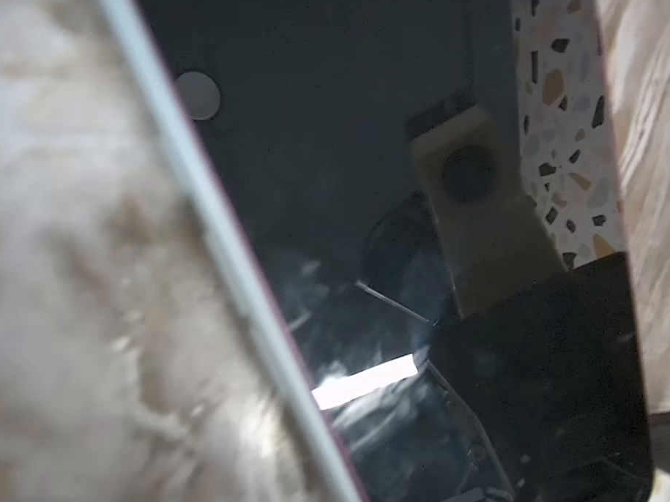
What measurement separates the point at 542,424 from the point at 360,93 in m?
0.073

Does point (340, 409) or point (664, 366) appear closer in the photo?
point (340, 409)

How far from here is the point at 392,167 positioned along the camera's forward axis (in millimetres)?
85

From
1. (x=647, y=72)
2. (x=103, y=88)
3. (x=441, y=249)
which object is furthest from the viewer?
(x=647, y=72)

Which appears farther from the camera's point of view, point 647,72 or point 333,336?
point 647,72

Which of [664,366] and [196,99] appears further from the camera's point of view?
[664,366]

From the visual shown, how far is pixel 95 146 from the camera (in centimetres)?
6.8

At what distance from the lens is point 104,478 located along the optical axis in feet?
0.227

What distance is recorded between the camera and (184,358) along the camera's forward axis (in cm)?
7.4

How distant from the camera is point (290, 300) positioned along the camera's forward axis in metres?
0.078

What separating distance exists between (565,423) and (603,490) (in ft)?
0.075

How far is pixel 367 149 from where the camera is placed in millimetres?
83

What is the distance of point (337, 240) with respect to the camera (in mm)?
81

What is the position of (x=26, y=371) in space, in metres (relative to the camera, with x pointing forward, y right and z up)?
(0.065, -0.038, -0.015)

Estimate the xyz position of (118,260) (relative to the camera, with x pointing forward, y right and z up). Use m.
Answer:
(0.070, -0.028, -0.002)

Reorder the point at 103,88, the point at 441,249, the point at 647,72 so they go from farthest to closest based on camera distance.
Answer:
the point at 647,72
the point at 441,249
the point at 103,88

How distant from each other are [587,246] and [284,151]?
68mm

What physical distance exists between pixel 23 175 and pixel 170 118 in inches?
0.71

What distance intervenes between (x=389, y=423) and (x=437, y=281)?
26mm

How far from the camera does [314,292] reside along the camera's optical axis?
0.080 metres

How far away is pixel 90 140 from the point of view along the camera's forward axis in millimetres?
68

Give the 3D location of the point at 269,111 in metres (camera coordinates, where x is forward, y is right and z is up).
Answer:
(0.076, -0.009, 0.017)
